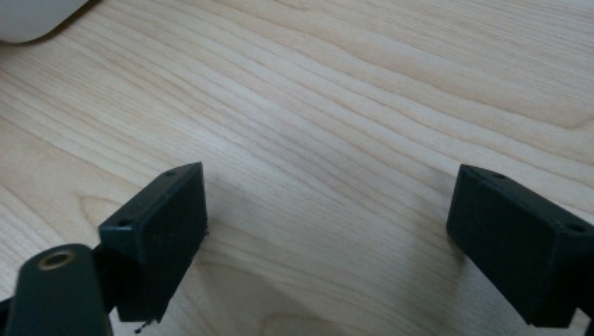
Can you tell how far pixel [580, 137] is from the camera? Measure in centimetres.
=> 11.8 centimetres
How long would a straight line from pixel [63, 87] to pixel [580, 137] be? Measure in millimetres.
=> 213 millimetres
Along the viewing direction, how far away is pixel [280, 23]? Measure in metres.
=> 0.149 metres
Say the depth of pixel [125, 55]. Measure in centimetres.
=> 13.9 centimetres
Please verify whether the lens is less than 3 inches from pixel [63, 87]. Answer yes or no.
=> no
